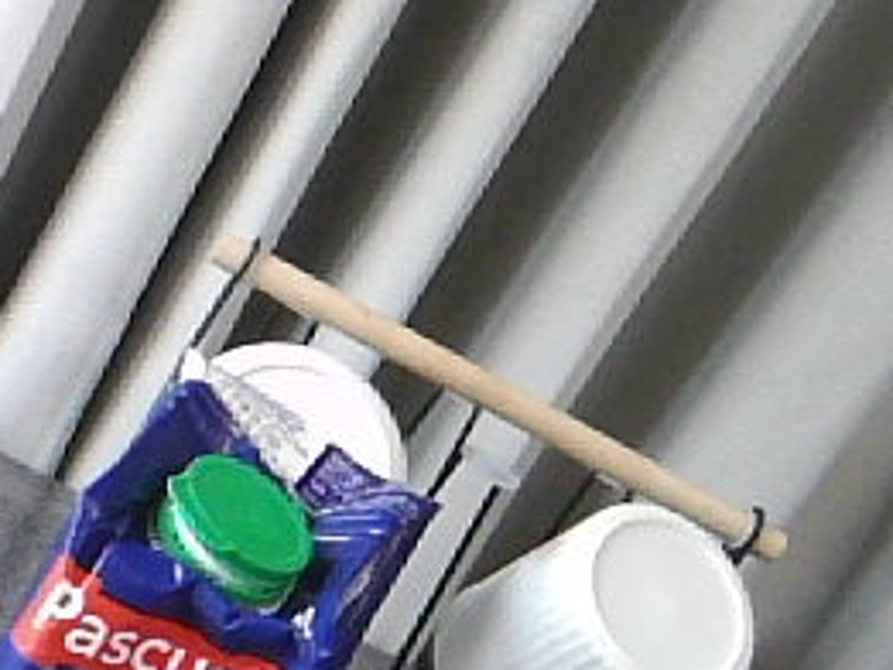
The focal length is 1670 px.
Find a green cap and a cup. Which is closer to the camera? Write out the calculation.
Green cap: at (230, 517), depth ≈ 32.3 cm
Cup: at (620, 620), depth ≈ 58.4 cm
Depths: 32.3 < 58.4
Closer: green cap
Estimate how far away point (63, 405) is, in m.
0.82
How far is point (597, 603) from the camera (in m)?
0.58
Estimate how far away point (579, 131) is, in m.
0.77
